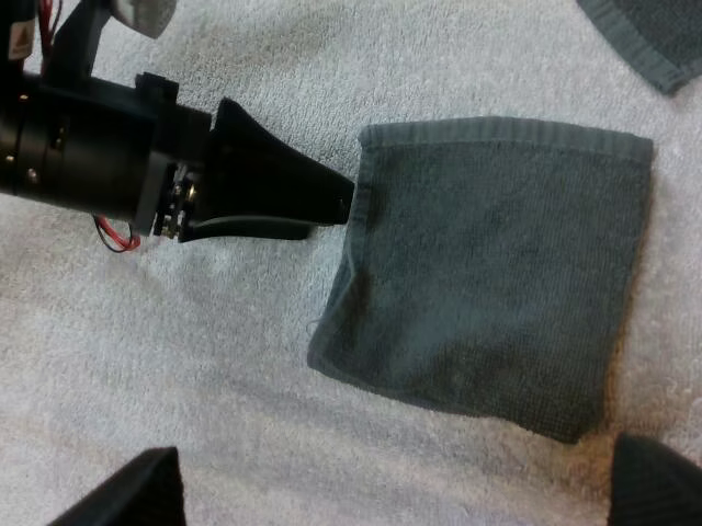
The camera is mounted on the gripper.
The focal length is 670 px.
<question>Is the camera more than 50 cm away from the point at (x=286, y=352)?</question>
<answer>no</answer>
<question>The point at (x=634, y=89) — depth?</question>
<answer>approx. 34 cm</answer>
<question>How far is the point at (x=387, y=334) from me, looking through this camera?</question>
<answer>approx. 35 cm</answer>
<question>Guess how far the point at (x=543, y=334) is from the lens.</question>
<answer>approx. 33 cm</answer>
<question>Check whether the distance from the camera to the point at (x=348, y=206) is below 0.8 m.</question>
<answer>yes</answer>
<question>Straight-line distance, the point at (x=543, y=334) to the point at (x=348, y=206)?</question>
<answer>approx. 12 cm</answer>
